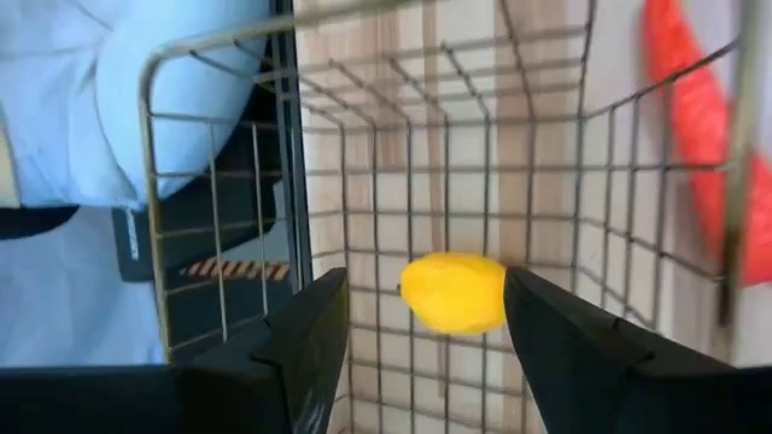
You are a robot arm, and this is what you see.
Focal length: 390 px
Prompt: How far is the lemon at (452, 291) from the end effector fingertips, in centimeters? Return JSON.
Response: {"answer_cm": 10.6}

